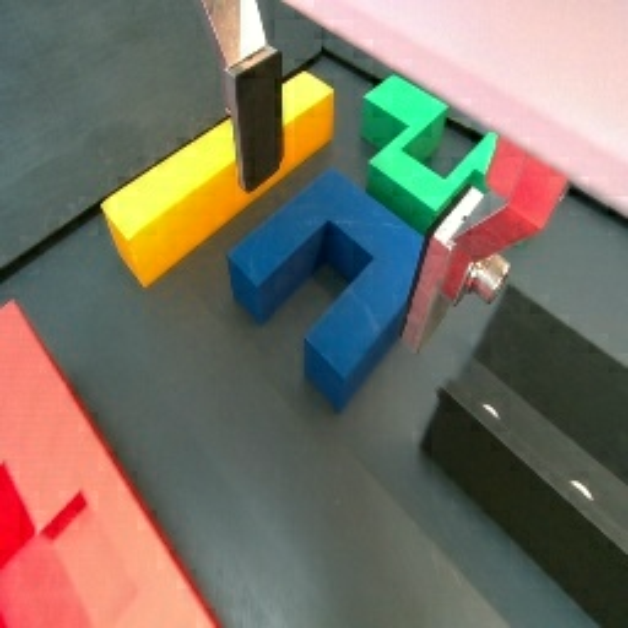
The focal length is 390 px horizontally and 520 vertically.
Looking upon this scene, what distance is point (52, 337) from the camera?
0.251 meters

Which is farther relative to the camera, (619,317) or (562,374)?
(619,317)

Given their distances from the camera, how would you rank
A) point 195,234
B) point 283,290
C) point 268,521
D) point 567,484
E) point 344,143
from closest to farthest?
point 567,484 < point 268,521 < point 283,290 < point 195,234 < point 344,143

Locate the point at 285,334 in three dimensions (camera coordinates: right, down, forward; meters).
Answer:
(-0.014, 0.009, 0.254)

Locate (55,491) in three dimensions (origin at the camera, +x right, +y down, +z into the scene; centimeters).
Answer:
(-9.9, 5.2, 15.0)

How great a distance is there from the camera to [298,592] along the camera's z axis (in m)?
0.182

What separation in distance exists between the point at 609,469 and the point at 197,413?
0.229 metres

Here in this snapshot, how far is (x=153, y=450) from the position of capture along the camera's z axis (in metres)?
0.215

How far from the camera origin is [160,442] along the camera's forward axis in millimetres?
217

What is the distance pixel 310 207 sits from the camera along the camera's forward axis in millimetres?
269

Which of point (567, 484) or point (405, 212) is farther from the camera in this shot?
point (405, 212)

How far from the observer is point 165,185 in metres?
0.267

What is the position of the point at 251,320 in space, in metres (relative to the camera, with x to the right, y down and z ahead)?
(-0.037, 0.002, 0.259)

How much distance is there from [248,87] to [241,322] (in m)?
0.130

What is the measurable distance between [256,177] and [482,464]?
0.485ft

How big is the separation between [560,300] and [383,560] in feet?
0.627

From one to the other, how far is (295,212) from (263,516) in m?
0.149

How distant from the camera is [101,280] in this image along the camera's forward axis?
275 mm

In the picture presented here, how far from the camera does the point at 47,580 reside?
0.585 feet

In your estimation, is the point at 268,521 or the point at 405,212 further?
the point at 405,212

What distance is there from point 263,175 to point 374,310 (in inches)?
3.52

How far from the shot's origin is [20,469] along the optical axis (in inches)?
6.07

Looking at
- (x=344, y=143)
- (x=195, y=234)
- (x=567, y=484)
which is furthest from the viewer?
(x=344, y=143)
